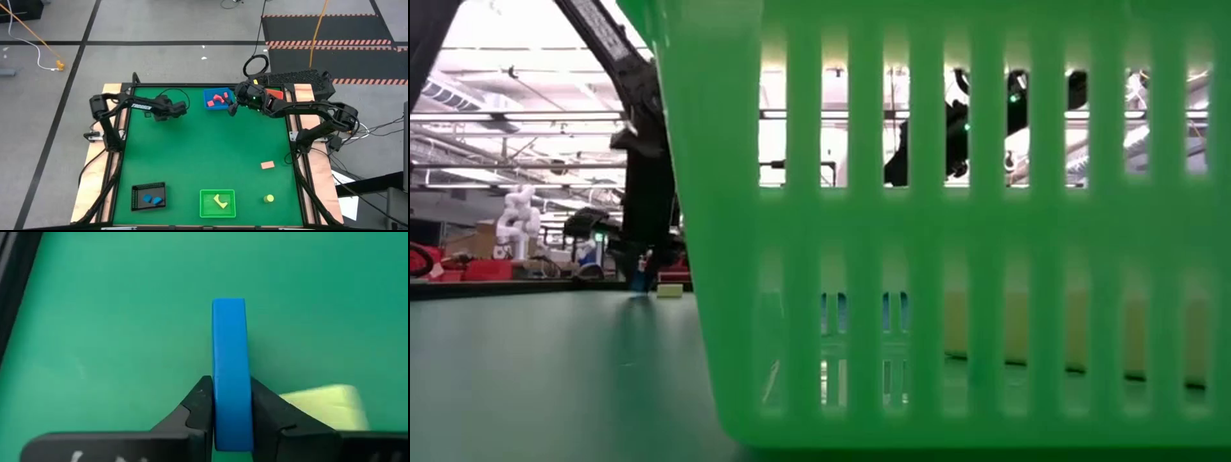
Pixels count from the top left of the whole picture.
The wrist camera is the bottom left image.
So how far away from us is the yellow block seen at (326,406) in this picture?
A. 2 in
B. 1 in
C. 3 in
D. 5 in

C.

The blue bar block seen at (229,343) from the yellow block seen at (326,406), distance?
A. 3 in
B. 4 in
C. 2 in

C.

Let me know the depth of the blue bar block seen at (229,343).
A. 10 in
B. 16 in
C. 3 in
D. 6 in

C.

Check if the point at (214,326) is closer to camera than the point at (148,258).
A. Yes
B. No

A.

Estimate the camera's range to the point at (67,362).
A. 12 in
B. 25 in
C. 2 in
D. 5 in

D.

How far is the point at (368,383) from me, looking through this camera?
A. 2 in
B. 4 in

B.

